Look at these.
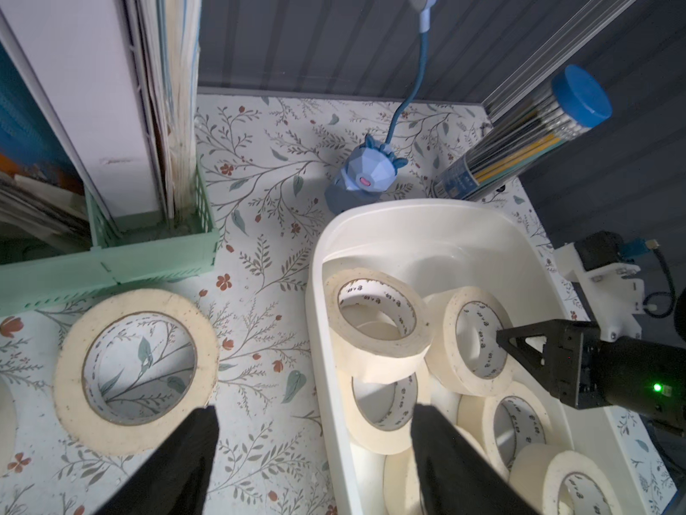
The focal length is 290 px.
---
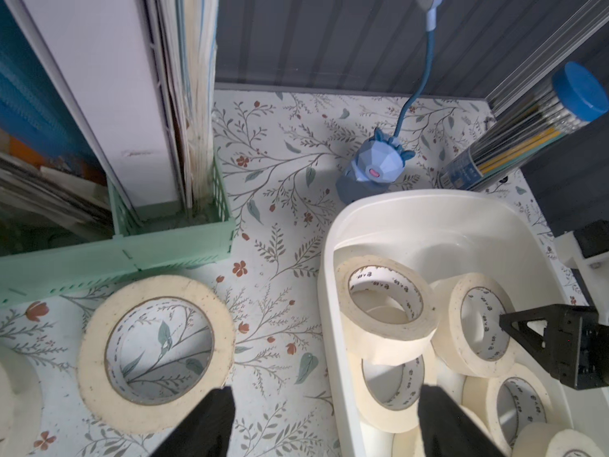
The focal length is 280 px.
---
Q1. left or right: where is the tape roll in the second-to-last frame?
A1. left

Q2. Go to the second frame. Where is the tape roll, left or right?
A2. left

